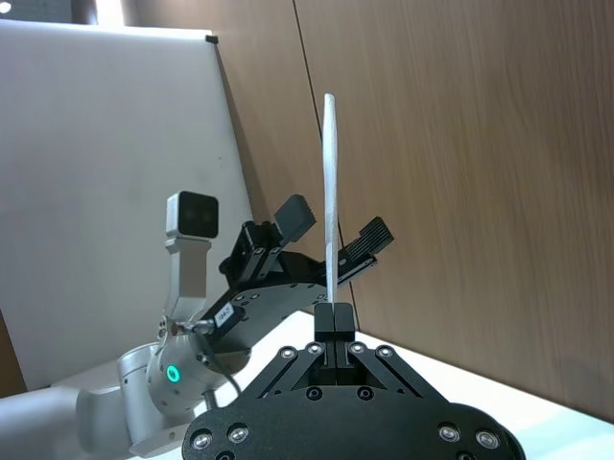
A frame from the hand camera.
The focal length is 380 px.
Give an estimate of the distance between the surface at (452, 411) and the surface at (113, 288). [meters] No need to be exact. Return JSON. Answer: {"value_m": 0.83}
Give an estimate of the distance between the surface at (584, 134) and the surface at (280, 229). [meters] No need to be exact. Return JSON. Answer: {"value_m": 0.29}
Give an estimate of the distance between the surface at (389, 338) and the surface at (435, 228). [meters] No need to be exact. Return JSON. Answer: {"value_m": 0.23}
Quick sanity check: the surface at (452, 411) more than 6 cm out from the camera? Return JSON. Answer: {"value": true}
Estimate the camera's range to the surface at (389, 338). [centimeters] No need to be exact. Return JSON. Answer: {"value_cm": 62}
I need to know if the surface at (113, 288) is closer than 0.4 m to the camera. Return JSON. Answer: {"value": false}
